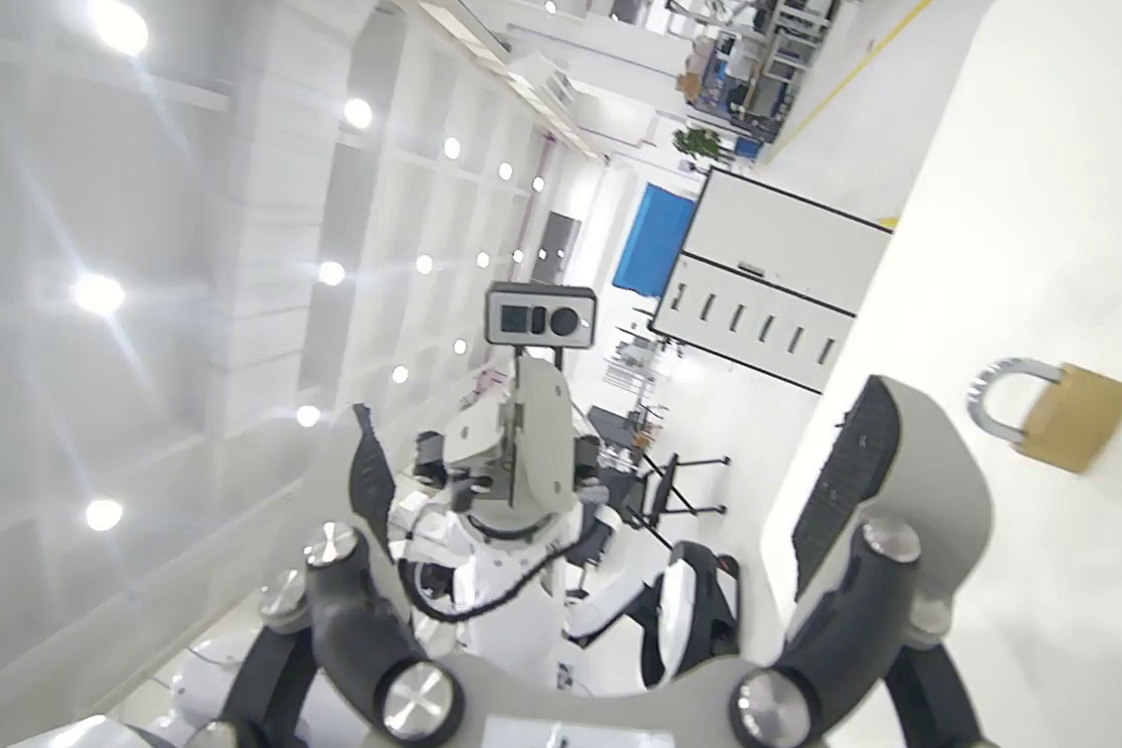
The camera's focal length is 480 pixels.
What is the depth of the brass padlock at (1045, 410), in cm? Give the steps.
True size ≈ 4.4 cm
Edges: (1028, 458), (1062, 364)
Apparent size = √((1062 - 1028)² + (458 - 364)²) = 100 px
Distance from the camera = focal length × true size / apparent size = 480 × 4.4 / 100 = 21.1 cm
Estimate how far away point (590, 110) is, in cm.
599.7
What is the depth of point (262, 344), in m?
3.60
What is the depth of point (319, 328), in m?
4.23
